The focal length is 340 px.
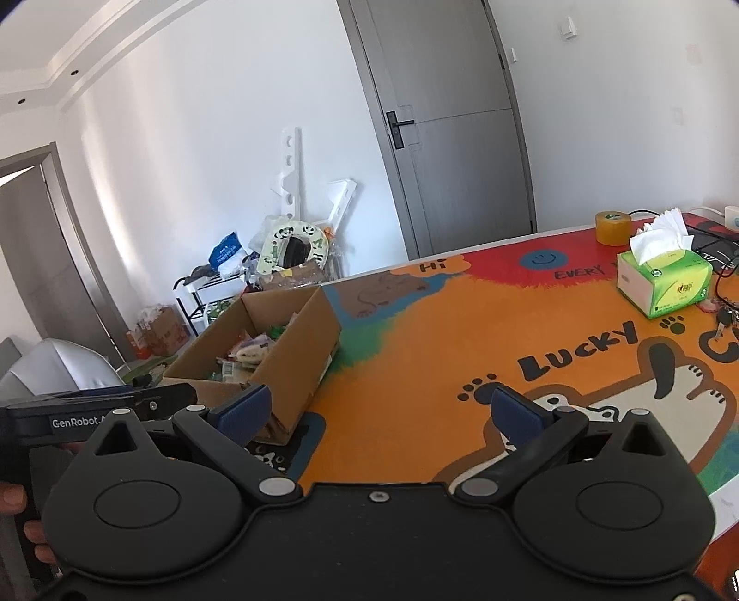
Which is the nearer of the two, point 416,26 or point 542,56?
point 542,56

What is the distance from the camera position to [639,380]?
28.5 centimetres

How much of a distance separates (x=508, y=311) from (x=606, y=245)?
0.294 metres

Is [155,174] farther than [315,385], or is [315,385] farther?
[155,174]

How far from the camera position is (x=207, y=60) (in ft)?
5.094

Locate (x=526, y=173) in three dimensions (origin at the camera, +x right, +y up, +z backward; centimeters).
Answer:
(89.8, 80.8, -188.2)

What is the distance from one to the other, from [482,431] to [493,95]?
2004 millimetres

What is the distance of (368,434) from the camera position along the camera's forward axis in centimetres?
34.5

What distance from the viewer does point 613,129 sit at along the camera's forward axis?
2.918 ft

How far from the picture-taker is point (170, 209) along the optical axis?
2026mm

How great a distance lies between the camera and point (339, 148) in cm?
186.1

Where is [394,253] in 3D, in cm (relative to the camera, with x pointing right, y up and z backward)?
(9.1, 32.1, -216.7)

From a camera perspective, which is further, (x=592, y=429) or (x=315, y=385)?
(x=315, y=385)

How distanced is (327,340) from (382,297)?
0.638 ft

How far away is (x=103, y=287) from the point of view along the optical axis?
2123 millimetres

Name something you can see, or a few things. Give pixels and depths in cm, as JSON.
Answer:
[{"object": "green tissue box", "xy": [663, 282], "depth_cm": 32.3}, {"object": "yellow tape roll", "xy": [612, 228], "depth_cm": 53.8}, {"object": "mat", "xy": [439, 333], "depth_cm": 47.3}]

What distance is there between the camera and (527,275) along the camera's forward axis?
54.3 cm

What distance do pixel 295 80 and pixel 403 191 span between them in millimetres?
948
